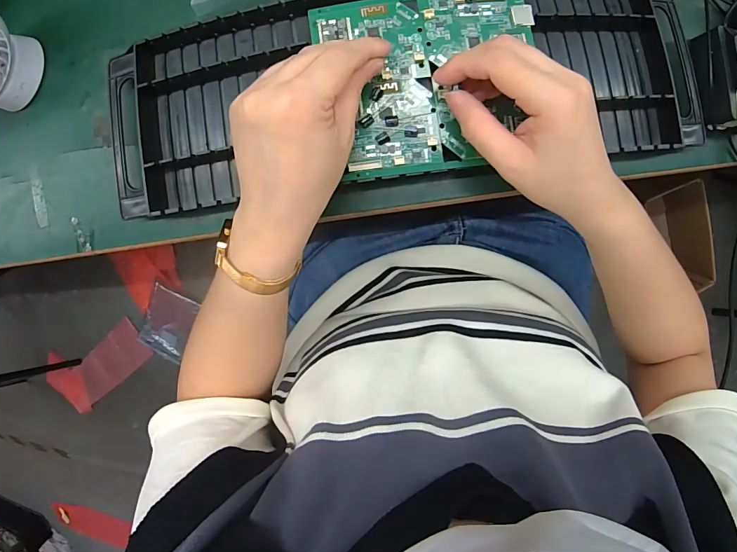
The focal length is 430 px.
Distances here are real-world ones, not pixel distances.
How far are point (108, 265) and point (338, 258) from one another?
3.268ft

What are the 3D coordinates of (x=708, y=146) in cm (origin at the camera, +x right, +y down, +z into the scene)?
(29.5, -9.8, 27.2)

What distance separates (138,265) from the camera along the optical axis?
108.8cm

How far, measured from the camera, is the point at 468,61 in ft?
0.622

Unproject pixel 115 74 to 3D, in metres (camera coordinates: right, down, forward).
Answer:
(-0.201, -0.158, 0.273)

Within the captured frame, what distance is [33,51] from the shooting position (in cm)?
27.1

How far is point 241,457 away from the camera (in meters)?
0.238

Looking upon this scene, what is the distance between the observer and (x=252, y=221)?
226 millimetres

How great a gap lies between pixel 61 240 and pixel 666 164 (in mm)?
523

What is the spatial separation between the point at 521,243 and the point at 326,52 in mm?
307

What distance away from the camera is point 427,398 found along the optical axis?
25.6 centimetres

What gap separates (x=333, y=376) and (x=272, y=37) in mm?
247

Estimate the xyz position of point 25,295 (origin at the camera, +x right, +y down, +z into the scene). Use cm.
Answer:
(-121.0, 11.0, 118.1)

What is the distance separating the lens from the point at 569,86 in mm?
176

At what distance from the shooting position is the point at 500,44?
0.603ft

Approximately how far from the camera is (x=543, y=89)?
0.177 metres

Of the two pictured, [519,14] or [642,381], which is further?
[642,381]

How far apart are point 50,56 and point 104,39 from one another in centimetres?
7.4

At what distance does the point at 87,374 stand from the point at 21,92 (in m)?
1.262
